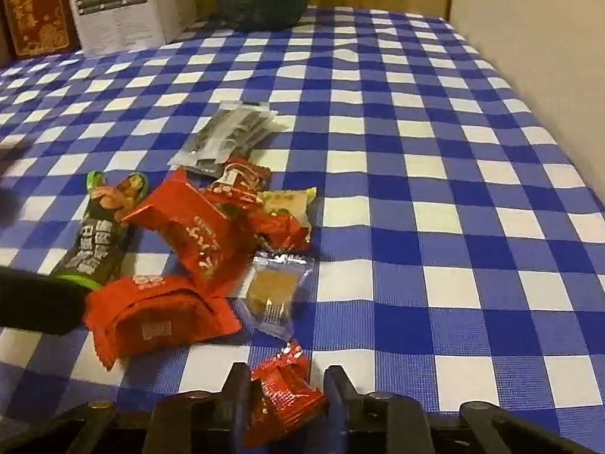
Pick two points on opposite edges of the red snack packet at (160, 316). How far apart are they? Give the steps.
True span: about 3.3 cm
Endpoints: (149, 276), (169, 347)
Span in pixels = sqrt((169 - 149)^2 + (347 - 276)^2) = 74 px
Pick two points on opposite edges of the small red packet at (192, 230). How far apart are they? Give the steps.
True span: about 6.2 cm
Endpoints: (150, 193), (242, 274)
Span in pixels = sqrt((242 - 150)^2 + (274 - 193)^2) = 123 px
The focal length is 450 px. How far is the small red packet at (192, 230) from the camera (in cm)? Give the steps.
Distance from the camera = focal length * true span / span in pixels = 450 * 6.2 / 123 = 22.7 cm
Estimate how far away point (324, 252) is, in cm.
23.7
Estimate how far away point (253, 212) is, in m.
0.232
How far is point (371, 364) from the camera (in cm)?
18.7
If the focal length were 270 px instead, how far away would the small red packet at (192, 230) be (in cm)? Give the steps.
Distance from the camera = focal length * true span / span in pixels = 270 * 6.2 / 123 = 13.6 cm
